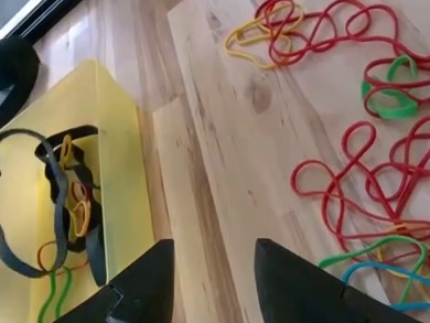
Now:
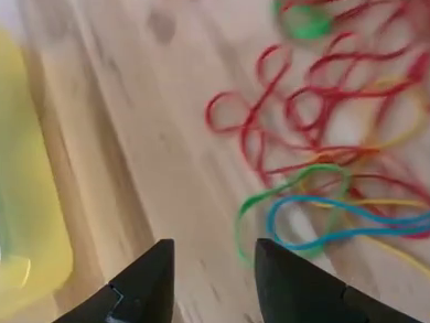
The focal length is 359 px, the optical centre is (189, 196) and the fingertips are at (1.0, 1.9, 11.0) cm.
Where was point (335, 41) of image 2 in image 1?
[421, 123]
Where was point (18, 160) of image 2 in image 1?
[126, 201]
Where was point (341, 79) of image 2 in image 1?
[424, 158]
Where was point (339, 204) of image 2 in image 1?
[414, 276]
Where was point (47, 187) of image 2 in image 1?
[146, 227]
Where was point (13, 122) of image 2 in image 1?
[125, 169]
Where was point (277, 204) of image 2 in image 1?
[353, 268]
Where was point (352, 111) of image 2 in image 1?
out of view
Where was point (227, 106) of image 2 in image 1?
[312, 172]
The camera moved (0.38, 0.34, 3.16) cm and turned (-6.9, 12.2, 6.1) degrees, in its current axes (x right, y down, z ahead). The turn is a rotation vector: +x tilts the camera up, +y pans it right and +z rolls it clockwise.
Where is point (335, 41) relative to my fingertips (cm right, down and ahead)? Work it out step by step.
Match in image 1: (421, 123)
Lens distortion: small
Corrected for the turn = (421, 123) rotated by (6.9, -12.2, -6.1) degrees = (320, 68)
Parallax in y = 68 - 41 = 27 px
Pixels from centre = 68 - 196 = -128 px
Depth = (focal length * move down - pixels from centre * move ahead) / parallax = (359 * 0.34 - (-128) * 3.16) / 27 = (122.06 - (-404.48)) / 27 = 526.54 / 27 = 19.5 cm
Right of the camera ≈ 8.1 cm
Down from the camera ≈ -8.5 cm
Offset = (right, down, depth) - fingertips = (8.1, -8.5, 19.5) - (1.0, 1.9, 11.0) = (7.1, -10.4, 8.5) cm
Would closing now pinch that exact spot? no
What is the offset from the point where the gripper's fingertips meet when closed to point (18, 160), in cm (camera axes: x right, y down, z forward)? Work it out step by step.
Match in image 1: (126, 201)
Lens distortion: small, but there's too little parallax to triangulate reliably
Estimated depth ≈ 23.9 cm
Right of the camera = (x - centre x) * depth / focal length = (18 - 189) * 23.9 / 359 = -11.4 cm
Down from the camera = (y - centre y) * depth / focal length = (160 - 196) * 23.9 / 359 = -2.4 cm
Offset = (right, down, depth) - fingertips = (-11.4, -2.4, 23.9) - (1.0, 1.9, 11.0) = (-12.4, -4.3, 12.9) cm
Would closing now pinch that exact spot? no
